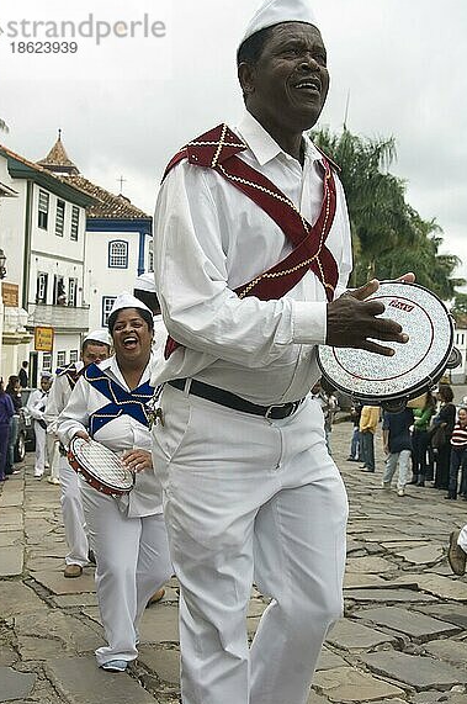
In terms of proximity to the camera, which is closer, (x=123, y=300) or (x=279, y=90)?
(x=279, y=90)

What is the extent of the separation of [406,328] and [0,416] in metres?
12.3

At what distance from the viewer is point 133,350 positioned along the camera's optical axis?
5.10 m

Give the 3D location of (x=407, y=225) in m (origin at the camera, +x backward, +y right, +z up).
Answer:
(-39.90, 7.17, 5.24)

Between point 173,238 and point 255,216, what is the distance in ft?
0.83

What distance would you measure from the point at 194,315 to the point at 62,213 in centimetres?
4048

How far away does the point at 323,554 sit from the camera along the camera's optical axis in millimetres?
2905

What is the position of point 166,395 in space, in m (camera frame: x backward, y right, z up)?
(-3.06, -0.21, -0.14)

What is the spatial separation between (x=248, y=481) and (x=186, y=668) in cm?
57

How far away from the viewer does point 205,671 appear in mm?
2775

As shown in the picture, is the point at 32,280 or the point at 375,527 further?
the point at 32,280

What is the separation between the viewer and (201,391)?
2.91 metres

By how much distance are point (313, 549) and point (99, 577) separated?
224 cm

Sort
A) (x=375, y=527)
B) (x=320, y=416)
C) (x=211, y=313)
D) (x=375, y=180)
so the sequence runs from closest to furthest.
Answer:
(x=211, y=313), (x=320, y=416), (x=375, y=527), (x=375, y=180)

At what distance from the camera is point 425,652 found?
5.31m

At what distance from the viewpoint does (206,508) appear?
2.79m

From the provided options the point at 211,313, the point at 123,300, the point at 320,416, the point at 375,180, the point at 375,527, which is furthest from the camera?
the point at 375,180

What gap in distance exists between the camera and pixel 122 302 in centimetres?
515

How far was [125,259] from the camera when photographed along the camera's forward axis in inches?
1995

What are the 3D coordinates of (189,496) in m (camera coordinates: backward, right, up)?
(-2.82, -0.13, -0.42)

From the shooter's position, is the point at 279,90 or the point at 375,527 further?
the point at 375,527

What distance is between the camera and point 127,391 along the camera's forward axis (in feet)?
17.0

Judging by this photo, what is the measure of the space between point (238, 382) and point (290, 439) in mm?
250
